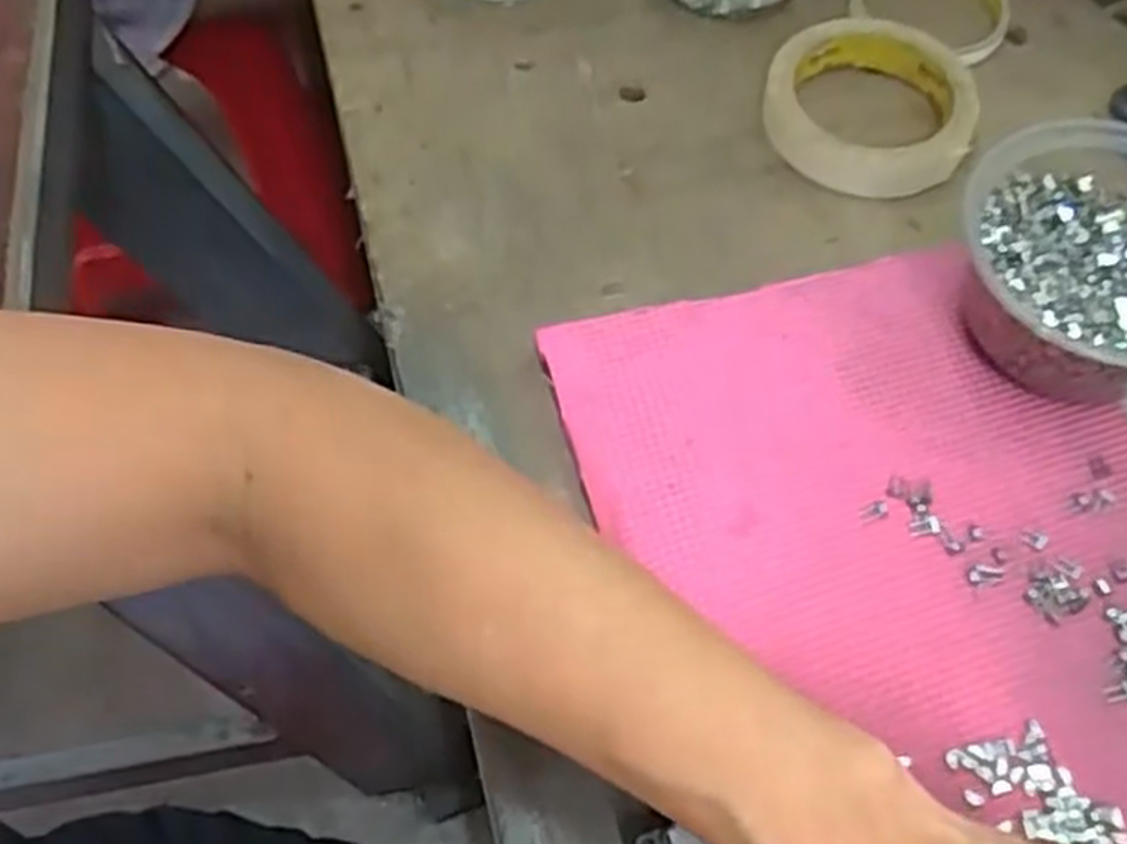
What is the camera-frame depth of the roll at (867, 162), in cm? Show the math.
Edge pixels: (762, 108), (980, 108)
Physical size parallel to the image plane ≈ 10.4 cm
Size in the image = 980 - 762 = 218 px
Focal length ≈ 1060 px
Distance = focal length × physical size / size in the image = 1060 × 10.4 / 218 = 50.6 cm
